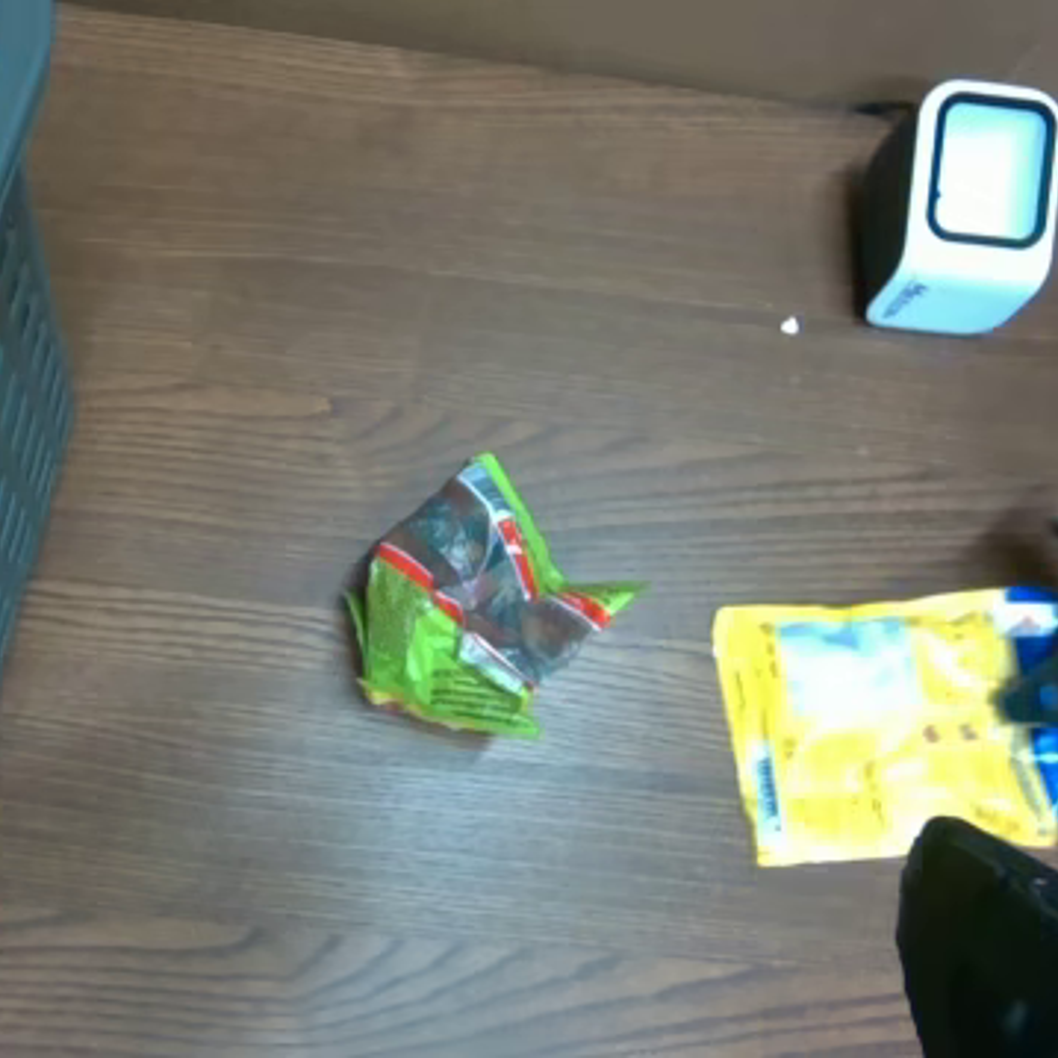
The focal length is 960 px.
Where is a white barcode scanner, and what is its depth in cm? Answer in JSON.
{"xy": [959, 201], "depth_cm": 54.5}
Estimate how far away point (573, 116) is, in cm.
62.4
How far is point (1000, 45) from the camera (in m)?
0.586
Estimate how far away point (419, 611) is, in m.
0.466
